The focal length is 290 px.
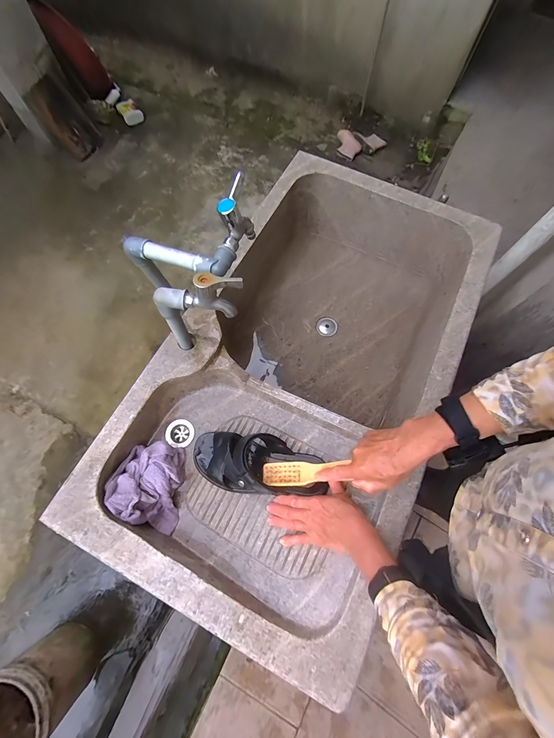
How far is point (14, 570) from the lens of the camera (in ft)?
4.497

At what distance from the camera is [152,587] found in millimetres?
449

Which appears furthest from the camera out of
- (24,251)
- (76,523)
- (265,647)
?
(24,251)

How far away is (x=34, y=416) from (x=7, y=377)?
312 mm

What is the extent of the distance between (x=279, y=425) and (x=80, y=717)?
178.6 cm

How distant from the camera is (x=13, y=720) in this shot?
1.133m

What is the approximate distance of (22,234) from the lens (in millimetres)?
1908

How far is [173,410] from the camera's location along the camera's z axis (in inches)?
24.70

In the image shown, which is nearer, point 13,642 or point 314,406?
point 314,406

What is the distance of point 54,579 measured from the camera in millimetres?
1393

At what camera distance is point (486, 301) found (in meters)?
0.948

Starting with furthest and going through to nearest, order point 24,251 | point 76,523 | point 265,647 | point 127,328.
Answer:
point 24,251, point 127,328, point 76,523, point 265,647

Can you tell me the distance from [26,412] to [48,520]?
58.54 inches

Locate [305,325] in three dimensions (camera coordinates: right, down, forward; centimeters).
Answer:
(8.1, -12.5, 83.5)

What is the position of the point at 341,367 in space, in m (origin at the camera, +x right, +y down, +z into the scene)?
(0.180, -0.006, 0.806)

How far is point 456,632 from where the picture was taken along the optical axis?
0.320 metres

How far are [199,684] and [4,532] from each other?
116.3 cm

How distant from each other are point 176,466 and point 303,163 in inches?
31.61

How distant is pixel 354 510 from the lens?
0.469 m

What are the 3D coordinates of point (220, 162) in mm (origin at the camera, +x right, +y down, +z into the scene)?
(-455, -1647, 2309)

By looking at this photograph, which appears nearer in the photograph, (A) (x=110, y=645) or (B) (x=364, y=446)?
(B) (x=364, y=446)

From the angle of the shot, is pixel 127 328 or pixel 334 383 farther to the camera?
pixel 127 328

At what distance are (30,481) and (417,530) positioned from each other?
186.8cm
